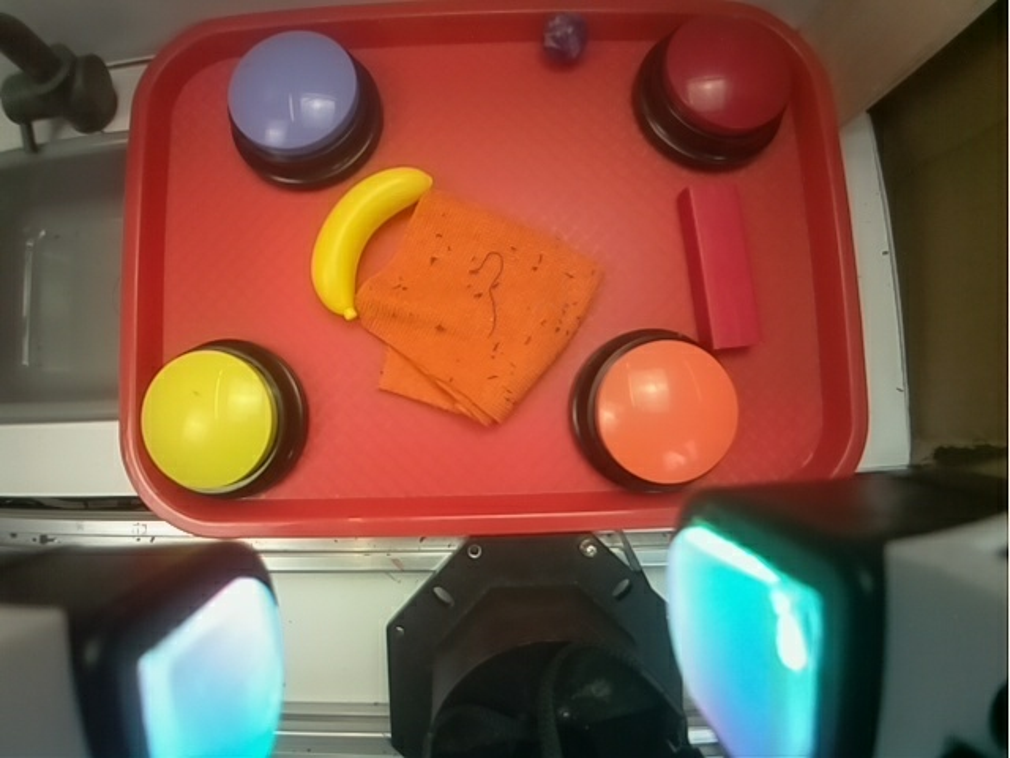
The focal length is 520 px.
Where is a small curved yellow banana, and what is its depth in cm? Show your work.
Position in the image: (365, 236)
Opposite edges: (322, 300), (398, 167)
Size in the image = √((398 − 322)² + (300 − 167)²) = 153 px
True size ≈ 8.1 cm
Distance = focal length × true size ÷ size in the image = 520 × 8.1 ÷ 153 = 27.5 cm
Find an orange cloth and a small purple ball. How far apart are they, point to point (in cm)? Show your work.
Orange cloth: at (482, 308), depth ≈ 27.4 cm
Small purple ball: at (565, 38), depth ≈ 28.4 cm
Offset across the image ≈ 16.3 cm
Depth offset = 28.4 − 27.4 = 1.0 cm
Total distance = √(offset across the image² + depth offset²) = √(16.3² + 1.0²) = 16.3 cm
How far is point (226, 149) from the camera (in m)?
0.298
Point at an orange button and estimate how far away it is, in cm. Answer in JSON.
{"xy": [665, 412], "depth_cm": 25.8}
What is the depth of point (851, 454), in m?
0.282
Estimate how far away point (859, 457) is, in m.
0.283
